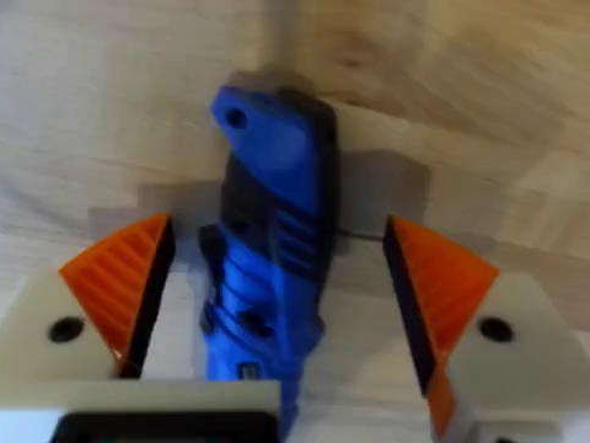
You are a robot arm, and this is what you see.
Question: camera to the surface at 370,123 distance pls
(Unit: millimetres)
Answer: 188

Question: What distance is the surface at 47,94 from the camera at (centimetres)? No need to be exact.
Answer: 16

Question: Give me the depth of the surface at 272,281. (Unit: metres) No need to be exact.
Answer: 0.19

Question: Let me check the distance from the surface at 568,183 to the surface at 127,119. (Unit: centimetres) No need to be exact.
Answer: 20

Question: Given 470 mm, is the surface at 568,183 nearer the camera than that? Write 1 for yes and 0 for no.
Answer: 1

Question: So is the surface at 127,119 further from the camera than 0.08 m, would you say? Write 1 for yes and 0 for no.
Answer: 1

